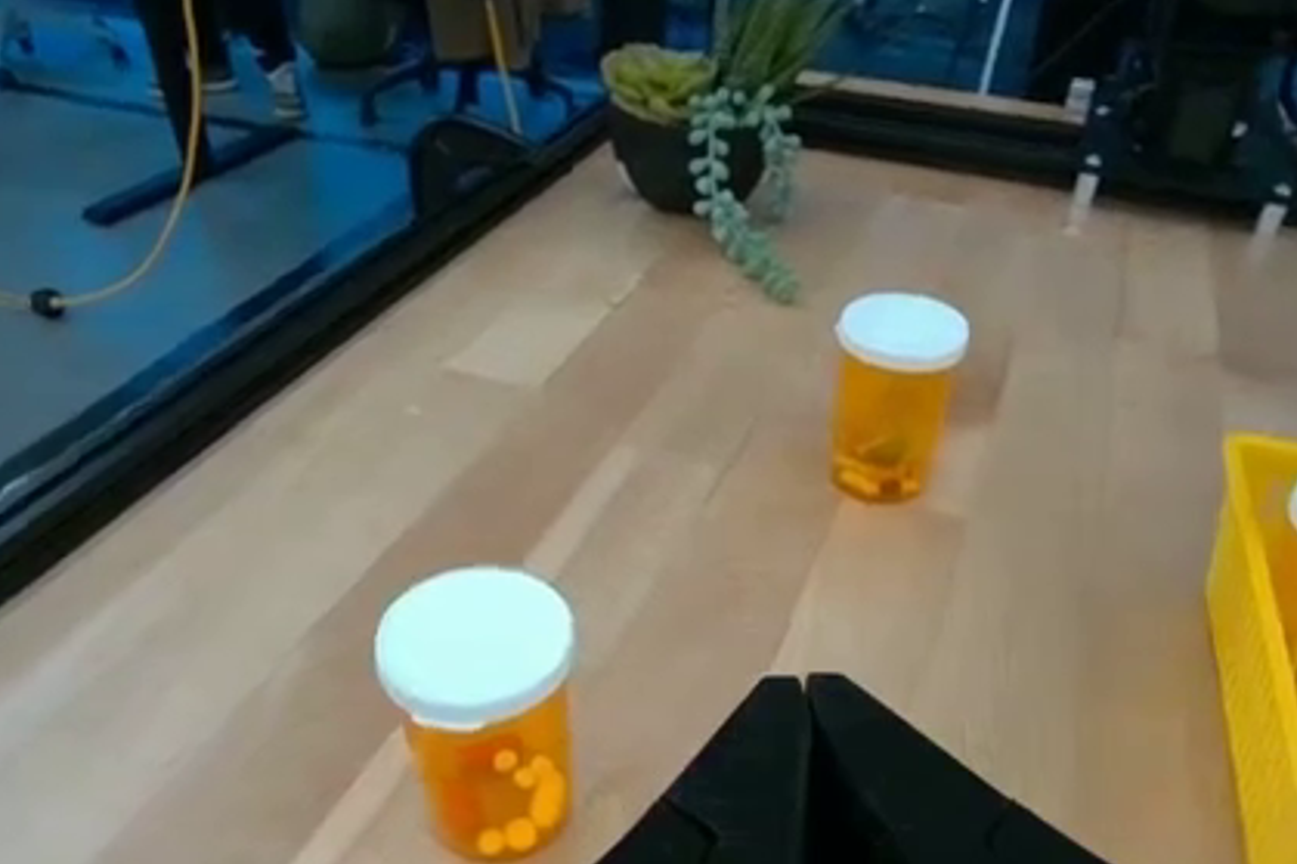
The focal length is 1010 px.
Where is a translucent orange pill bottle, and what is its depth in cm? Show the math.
Position in the image: (475, 633)
Edge pixels: (475, 568), (475, 856)
Size in pixels = 856 - 568 = 288 px
Physical size: about 7.5 cm
Distance = focal length * physical size / size in pixels = 1010 * 7.5 / 288 = 26.3 cm
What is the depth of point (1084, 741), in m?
0.301
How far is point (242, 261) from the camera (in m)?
2.478
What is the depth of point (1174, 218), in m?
0.615
